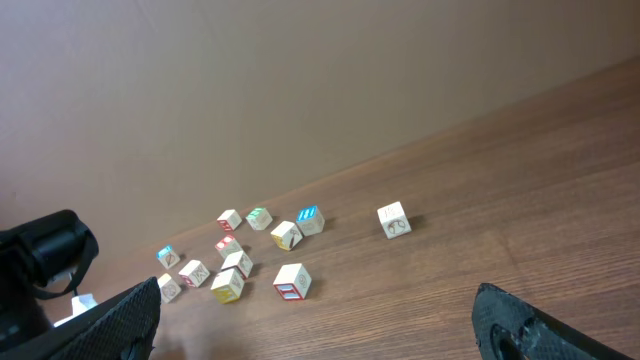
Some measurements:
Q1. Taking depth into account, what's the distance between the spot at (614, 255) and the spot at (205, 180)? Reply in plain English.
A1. Estimated: 64.5 centimeters.

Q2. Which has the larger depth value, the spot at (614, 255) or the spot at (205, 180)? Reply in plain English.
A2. The spot at (205, 180) is the farther one.

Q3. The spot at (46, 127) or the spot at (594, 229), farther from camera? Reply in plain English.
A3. I think the spot at (46, 127).

